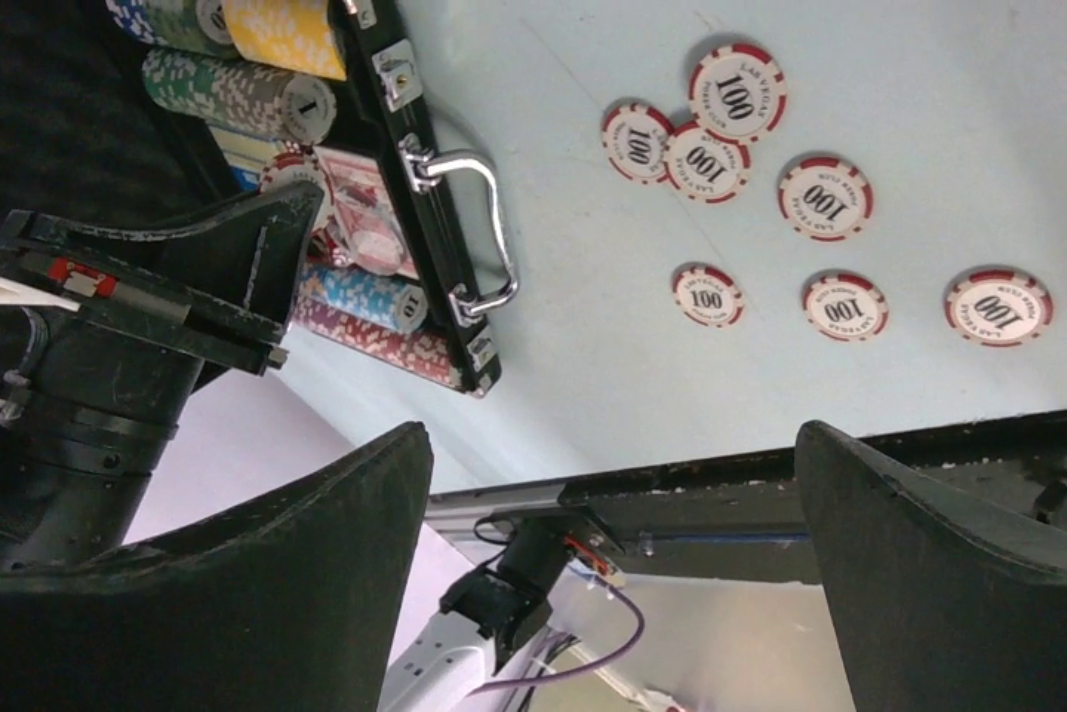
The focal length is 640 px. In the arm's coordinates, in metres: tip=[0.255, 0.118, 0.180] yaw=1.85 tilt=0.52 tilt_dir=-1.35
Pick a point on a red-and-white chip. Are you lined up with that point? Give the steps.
Red-and-white chip: at (735, 95)
Where the gripper would land: (831, 109)
Offset right in the image ≈ -0.038 m
Offset up in the image ≈ -0.002 m
Image right, in the arm's axes = (cos(yaw), sin(yaw)) = (cos(1.85), sin(1.85)) = (-0.276, 0.961)
Image up, in the arm's axes = (-sin(yaw), cos(yaw)) = (-0.961, -0.276)
Move = offset right × image right + offset up × image up = -0.038 × (-0.276, 0.961) + (-0.002) × (-0.961, -0.276) = (0.012, -0.036) m
Target = tip + move = (0.255, 0.118) + (0.012, -0.036) = (0.267, 0.082) m
Distance to move = √(0.012² + (-0.036)²) = 0.038 m
Lined up (within 0.02 m)? 0.038 ≥ 0.02, so no
